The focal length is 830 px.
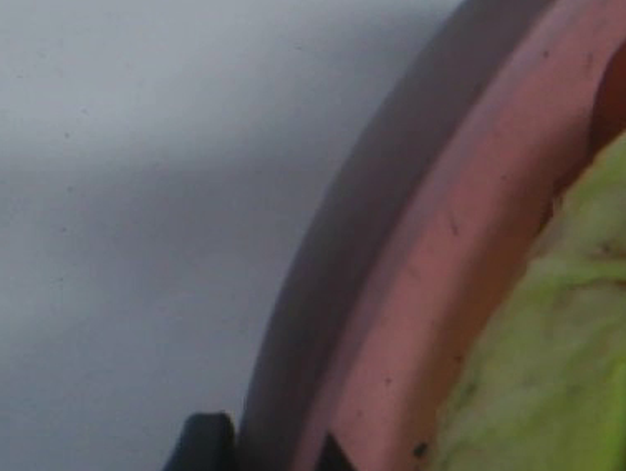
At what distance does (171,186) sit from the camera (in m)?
0.25

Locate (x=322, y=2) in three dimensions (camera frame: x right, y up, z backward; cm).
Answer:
(0.3, 7.1, -25.5)

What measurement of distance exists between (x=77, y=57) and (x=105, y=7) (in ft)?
0.05

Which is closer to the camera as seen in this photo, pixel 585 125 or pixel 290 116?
pixel 585 125

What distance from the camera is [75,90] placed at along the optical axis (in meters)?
0.23

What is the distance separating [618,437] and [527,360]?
0.051 feet

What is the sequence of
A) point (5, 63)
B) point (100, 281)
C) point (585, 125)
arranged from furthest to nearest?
point (100, 281) → point (5, 63) → point (585, 125)

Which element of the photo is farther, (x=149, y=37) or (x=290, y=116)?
(x=290, y=116)

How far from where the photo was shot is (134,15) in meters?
0.23

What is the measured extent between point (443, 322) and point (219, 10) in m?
0.15

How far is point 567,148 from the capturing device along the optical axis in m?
0.12

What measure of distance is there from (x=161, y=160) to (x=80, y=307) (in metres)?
0.05

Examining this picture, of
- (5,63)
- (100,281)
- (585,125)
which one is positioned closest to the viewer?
(585,125)

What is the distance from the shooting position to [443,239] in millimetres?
115

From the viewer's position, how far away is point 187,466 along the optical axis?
0.10 meters

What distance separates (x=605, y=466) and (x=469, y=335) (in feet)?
0.08

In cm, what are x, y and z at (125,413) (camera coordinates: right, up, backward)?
(-6.1, -5.7, -26.2)

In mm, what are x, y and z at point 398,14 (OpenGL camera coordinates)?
(27, 70, -269)

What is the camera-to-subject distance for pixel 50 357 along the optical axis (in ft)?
0.80

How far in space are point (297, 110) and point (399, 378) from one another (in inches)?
6.09

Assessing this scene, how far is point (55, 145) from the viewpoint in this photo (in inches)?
9.01

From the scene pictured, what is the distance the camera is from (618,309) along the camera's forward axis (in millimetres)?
116

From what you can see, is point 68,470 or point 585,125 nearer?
point 585,125
